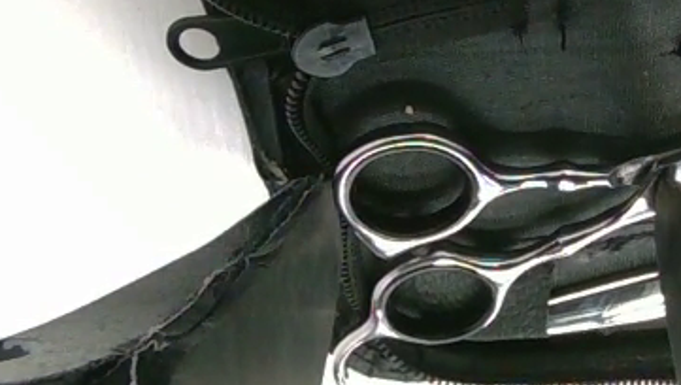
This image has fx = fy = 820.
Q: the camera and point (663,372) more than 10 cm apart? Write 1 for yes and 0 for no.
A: 1
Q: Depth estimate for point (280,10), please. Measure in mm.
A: Looks like 128 mm.
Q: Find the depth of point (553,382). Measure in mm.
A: 186 mm, roughly.
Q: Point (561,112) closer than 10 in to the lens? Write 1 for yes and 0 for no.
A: 1
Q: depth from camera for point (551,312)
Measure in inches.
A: That's 6.9 in.
